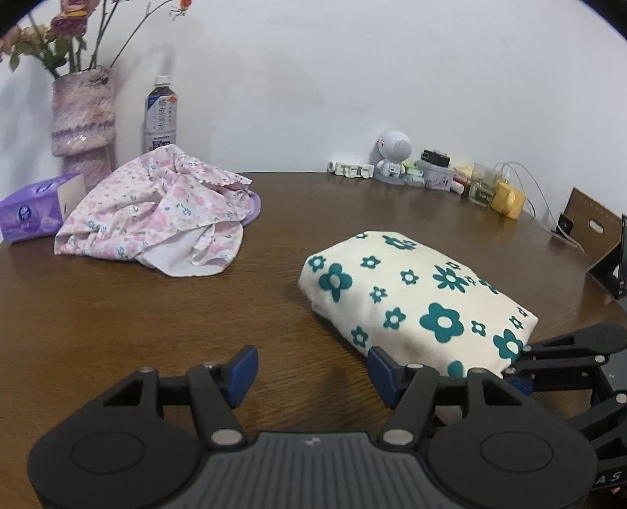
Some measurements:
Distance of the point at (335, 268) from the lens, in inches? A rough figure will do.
8 inches

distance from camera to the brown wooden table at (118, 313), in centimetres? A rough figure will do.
21 centimetres

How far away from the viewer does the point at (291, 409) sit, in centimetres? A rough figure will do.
17 centimetres

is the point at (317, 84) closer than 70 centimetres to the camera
Yes

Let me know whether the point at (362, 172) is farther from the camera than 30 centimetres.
Yes

